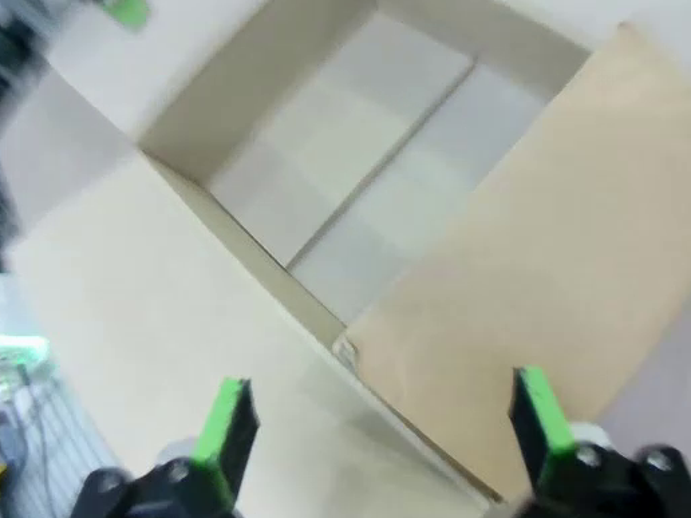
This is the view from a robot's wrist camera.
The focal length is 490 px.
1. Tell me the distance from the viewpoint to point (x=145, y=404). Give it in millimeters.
262 millimeters
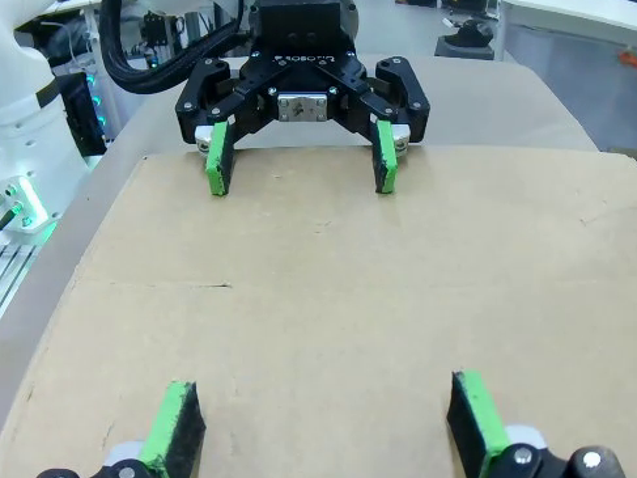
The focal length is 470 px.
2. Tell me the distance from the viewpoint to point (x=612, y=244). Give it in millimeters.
201 millimeters
